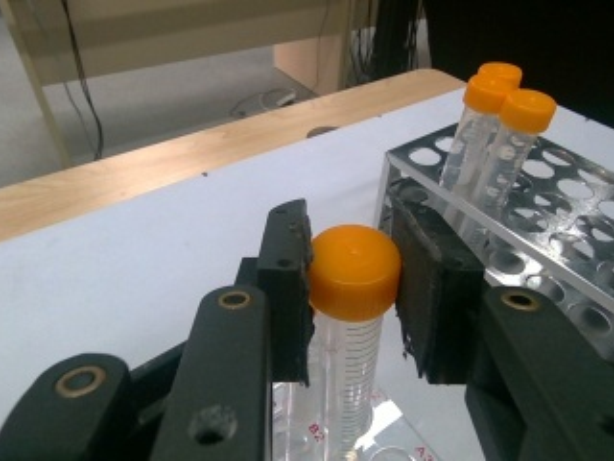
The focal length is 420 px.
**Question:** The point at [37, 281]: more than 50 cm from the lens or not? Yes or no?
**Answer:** No

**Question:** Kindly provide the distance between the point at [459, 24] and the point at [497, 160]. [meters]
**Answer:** 1.306 m

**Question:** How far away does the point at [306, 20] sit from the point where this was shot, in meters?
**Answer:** 1.612 m

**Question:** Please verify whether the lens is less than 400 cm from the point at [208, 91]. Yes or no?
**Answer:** Yes

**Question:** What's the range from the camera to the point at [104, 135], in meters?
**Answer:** 1.726 m

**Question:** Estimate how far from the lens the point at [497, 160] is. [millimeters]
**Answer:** 199 mm

